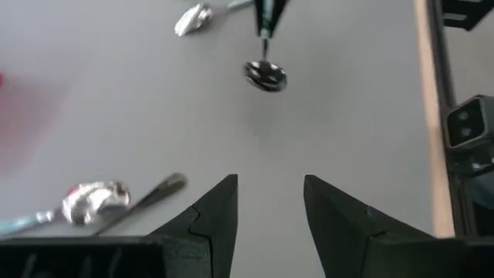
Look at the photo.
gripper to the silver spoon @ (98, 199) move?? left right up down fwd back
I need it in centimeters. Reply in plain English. 16.1 cm to the left, 8.4 cm down and 11.6 cm forward, relative to the hand.
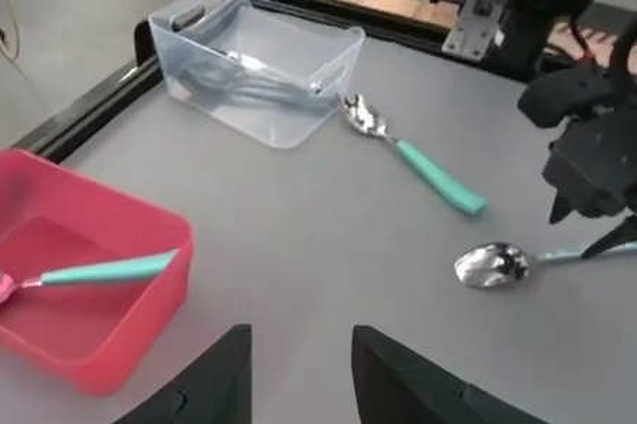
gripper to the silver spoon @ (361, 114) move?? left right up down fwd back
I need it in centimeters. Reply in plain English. 9.7 cm to the right, 3.5 cm up and 43.2 cm forward, relative to the hand.
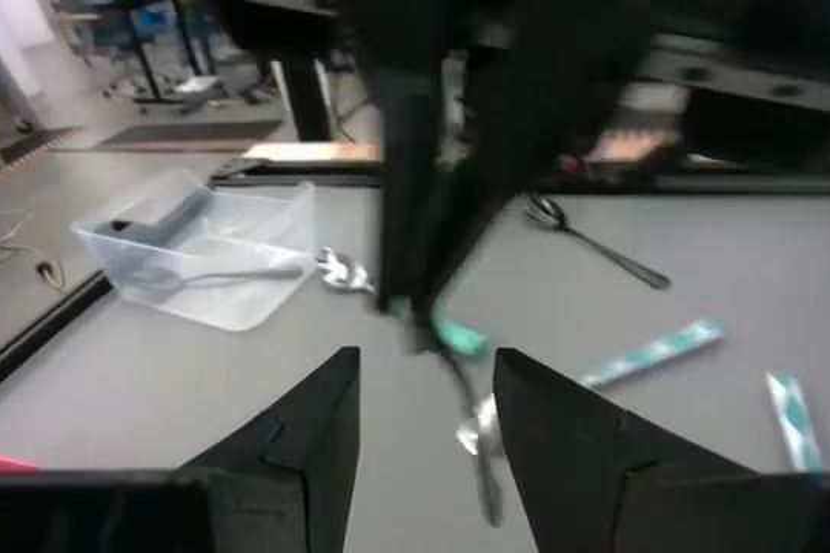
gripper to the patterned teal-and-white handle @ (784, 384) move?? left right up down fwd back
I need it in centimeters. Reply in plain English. 23.2 cm to the right, 10.6 cm down and 16.4 cm forward, relative to the hand.
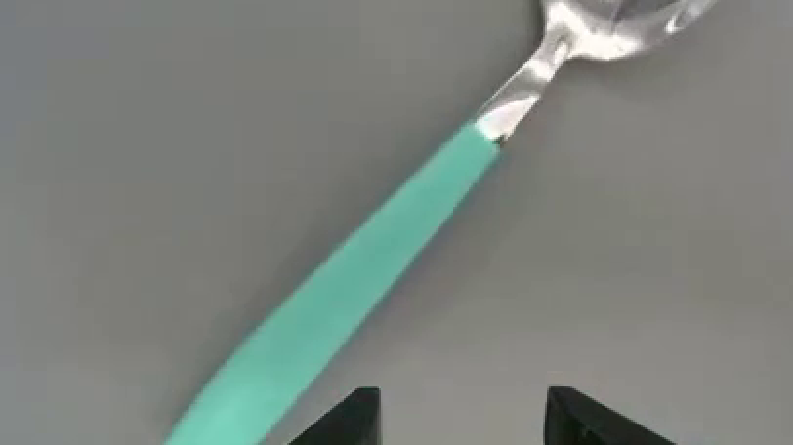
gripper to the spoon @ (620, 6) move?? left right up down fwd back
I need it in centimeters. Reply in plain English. 3.7 cm to the right, 7.1 cm up and 7.1 cm forward, relative to the hand.
